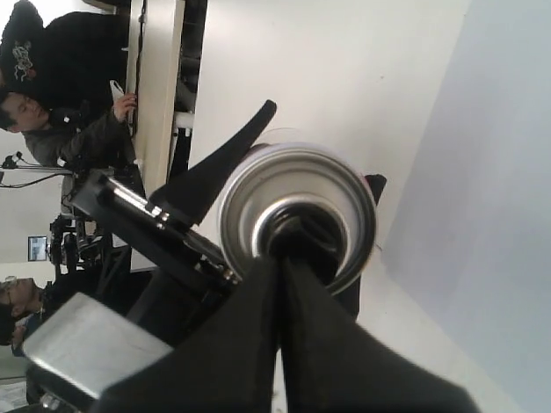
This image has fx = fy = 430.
depth of point (123, 18) -> 2269mm
the depth at point (373, 286)? -> 351mm
Which is closest to the camera between point (105, 186) and point (151, 143)? -> Point (105, 186)
How far off is point (429, 163) from whoever took this picture? -> 297mm
Distance of point (147, 237) from the lens? -> 189mm
Checking: how far is point (429, 163) from point (105, 186)? -> 210mm
Camera distance of point (327, 44)? -> 422mm
